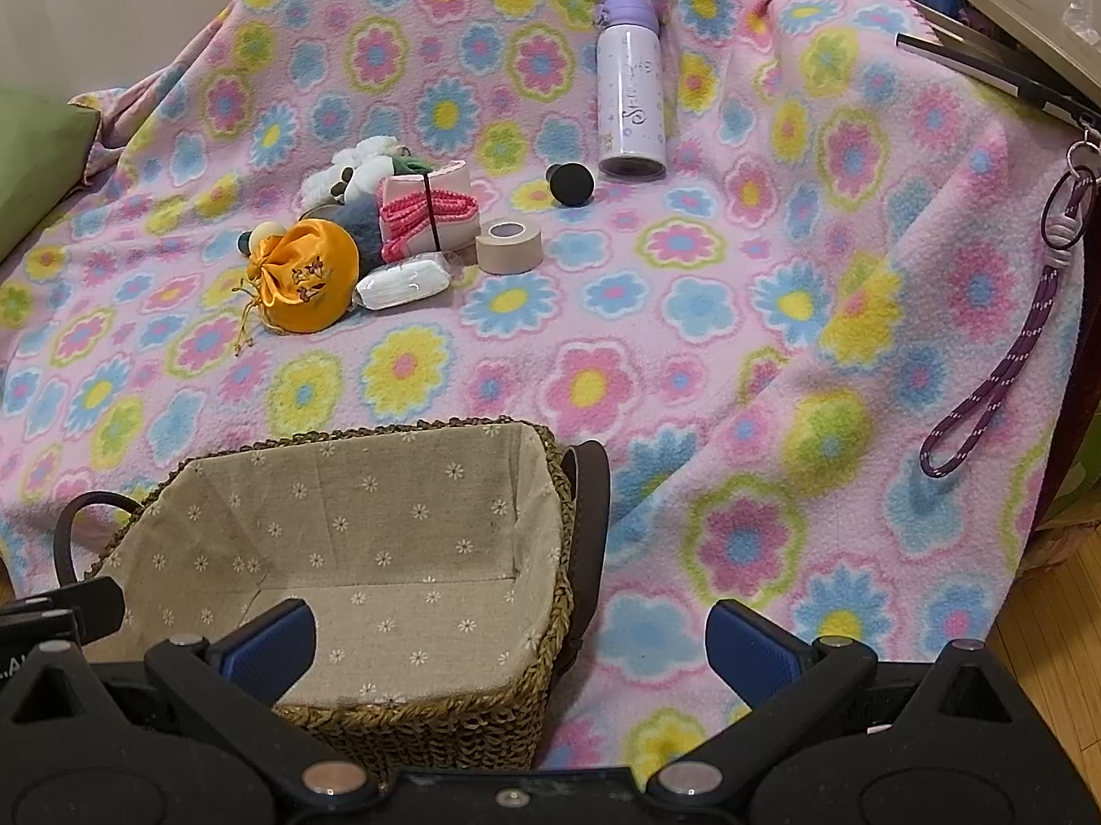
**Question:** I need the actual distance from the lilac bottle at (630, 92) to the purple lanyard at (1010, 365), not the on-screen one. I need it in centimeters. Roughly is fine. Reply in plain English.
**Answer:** The vector from the lilac bottle at (630, 92) to the purple lanyard at (1010, 365) has a length of 41 cm.

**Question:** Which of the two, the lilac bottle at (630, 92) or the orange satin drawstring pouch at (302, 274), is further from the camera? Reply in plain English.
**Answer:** Of the lilac bottle at (630, 92) and the orange satin drawstring pouch at (302, 274), the one with the larger depth is the lilac bottle.

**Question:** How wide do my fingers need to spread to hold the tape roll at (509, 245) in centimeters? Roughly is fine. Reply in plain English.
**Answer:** The tape roll at (509, 245) has a width of 5 cm.

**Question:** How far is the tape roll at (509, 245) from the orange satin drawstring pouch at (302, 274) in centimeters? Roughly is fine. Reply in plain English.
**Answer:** From the tape roll at (509, 245) to the orange satin drawstring pouch at (302, 274) it is 14 cm.

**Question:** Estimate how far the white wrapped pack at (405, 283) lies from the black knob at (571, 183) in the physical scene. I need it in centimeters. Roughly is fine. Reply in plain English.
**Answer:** The distance separating the black knob at (571, 183) and the white wrapped pack at (405, 283) is roughly 20 cm.

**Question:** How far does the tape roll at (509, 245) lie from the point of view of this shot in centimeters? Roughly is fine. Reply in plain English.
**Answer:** Looking through the camera, the tape roll at (509, 245) is about 40 cm away.

